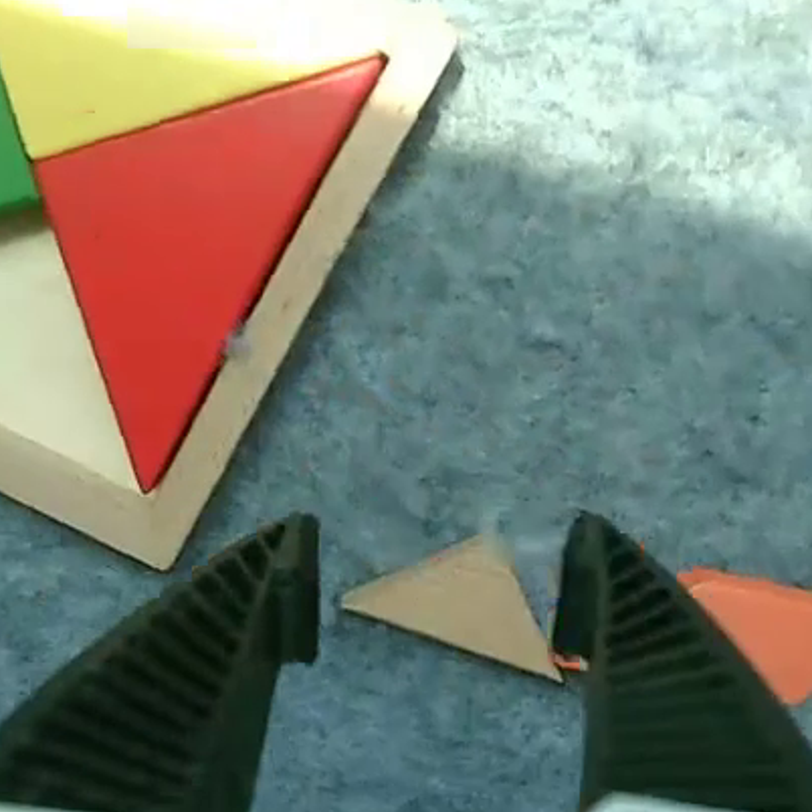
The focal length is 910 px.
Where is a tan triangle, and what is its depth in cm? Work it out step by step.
Position in the image: (459, 598)
Edges: (450, 644), (487, 535)
Size in pixels = √((487 - 450)² + (644 - 535)²) = 115 px
Actual size ≈ 2.4 cm
Depth = focal length · actual size / size in pixels = 910 · 2.4 / 115 = 19.0 cm
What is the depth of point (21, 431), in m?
0.19
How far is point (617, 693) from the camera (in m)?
0.09
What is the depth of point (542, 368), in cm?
18.6
